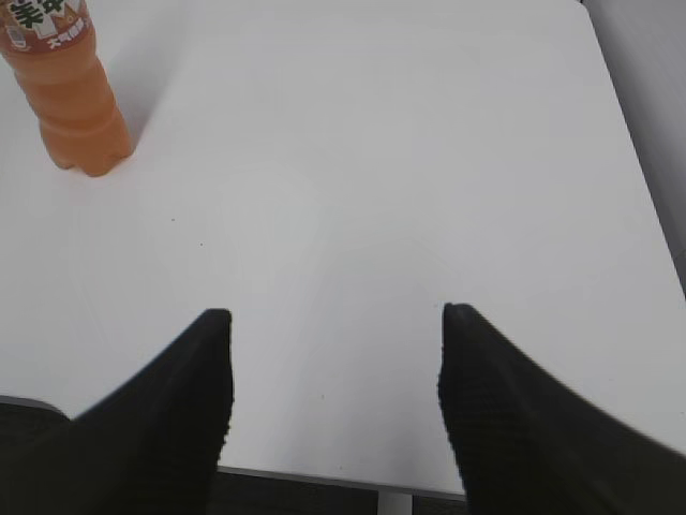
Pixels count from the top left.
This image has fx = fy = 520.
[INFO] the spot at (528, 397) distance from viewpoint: 8.1 cm
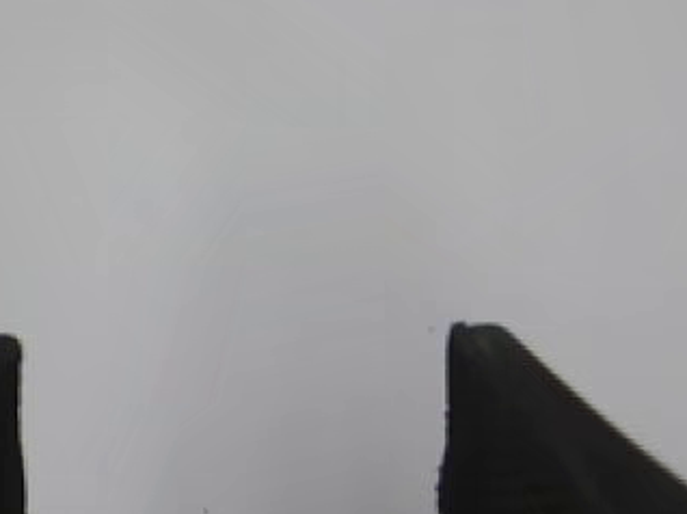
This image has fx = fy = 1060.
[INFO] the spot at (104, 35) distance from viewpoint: 43.9 cm
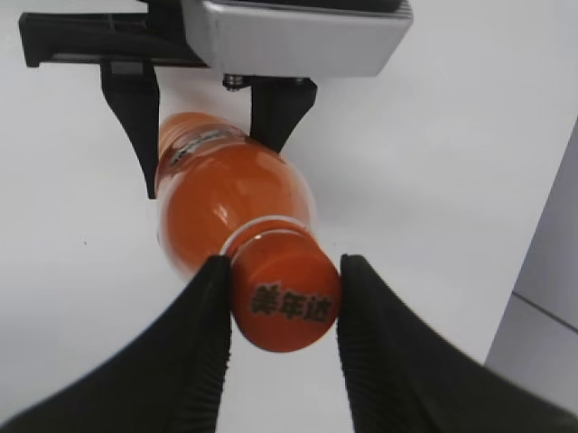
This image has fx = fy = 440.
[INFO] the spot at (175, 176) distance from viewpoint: 16.9 cm
